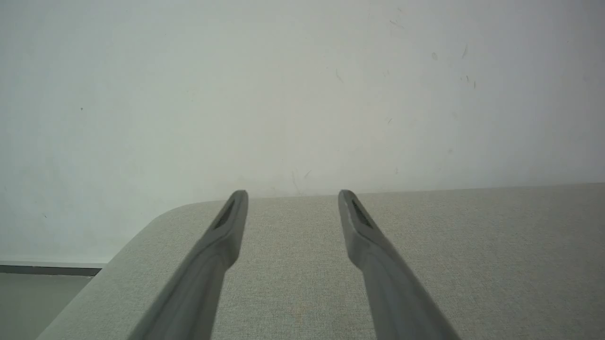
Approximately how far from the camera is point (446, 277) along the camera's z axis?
0.25 m

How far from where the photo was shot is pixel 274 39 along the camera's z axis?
43.7 centimetres

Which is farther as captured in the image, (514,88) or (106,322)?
(514,88)

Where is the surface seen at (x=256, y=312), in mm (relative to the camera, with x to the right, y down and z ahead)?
(-46, 157, 241)

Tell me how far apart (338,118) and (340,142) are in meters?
0.06

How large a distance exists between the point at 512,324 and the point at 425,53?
0.45 m

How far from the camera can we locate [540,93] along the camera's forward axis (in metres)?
0.48

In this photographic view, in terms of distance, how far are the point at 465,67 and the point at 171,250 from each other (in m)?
0.64

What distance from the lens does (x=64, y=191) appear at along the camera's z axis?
61.5cm

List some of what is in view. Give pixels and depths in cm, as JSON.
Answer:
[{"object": "scuffed white wall", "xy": [283, 95], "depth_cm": 47.9}]

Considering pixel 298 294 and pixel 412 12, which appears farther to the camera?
pixel 412 12

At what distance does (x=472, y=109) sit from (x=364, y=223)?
558mm

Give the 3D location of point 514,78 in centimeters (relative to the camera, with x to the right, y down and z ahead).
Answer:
(44.9, -17.9, 46.8)

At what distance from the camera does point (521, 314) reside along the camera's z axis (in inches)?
7.86

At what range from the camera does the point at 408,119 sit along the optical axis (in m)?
0.50

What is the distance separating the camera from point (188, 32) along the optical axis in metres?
0.44

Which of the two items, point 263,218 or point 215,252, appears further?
point 263,218

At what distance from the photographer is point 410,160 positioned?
54.3 cm
